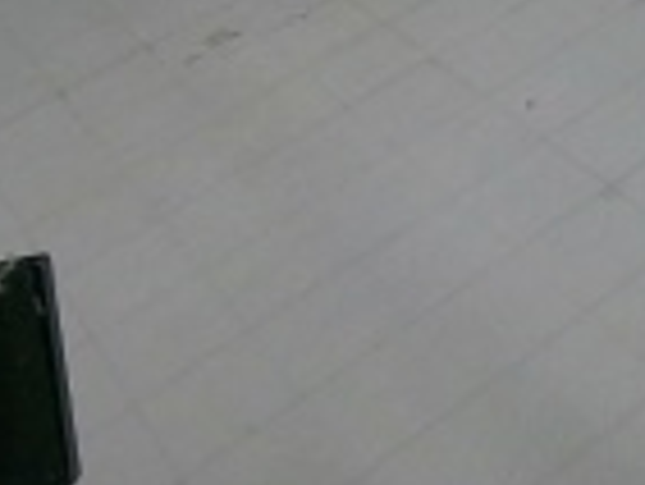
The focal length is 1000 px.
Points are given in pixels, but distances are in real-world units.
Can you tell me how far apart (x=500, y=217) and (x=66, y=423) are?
112mm

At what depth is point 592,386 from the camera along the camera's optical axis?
6.24 inches

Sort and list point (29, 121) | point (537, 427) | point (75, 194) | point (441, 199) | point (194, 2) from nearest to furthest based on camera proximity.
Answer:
point (537, 427) → point (441, 199) → point (75, 194) → point (29, 121) → point (194, 2)

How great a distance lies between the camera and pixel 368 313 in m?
0.18

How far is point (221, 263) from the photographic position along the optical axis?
196 mm

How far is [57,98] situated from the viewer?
247mm

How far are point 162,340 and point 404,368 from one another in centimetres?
4.6

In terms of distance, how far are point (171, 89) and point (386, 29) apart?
5.3 cm

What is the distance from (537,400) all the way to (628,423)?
15 millimetres

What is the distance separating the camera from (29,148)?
0.24 m

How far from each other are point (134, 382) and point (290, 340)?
1.12 inches

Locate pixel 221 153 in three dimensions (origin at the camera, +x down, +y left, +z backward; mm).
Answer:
(-19, 21, -219)

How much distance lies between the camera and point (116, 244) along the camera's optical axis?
206 mm

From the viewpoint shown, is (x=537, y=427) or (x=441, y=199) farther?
(x=441, y=199)

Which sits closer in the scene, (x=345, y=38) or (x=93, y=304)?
(x=93, y=304)

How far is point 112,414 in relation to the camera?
177 millimetres

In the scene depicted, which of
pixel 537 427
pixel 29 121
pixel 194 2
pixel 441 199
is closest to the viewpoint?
pixel 537 427

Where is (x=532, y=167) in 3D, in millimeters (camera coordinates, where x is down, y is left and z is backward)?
(-15, -42, -195)

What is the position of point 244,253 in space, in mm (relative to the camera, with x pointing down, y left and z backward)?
(2, 15, -197)

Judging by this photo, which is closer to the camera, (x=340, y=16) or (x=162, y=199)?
(x=162, y=199)

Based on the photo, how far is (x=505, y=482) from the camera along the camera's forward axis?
151 mm

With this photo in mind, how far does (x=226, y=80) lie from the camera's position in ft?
0.78
